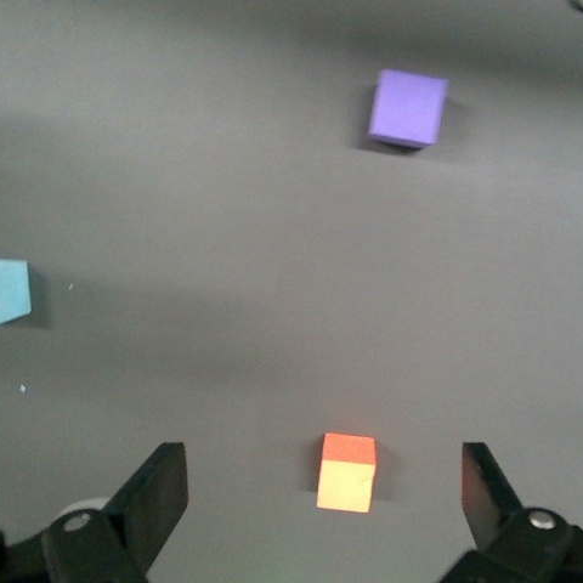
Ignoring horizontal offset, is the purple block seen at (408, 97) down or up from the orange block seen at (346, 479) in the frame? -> Up.
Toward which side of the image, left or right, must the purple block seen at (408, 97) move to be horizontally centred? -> Left.
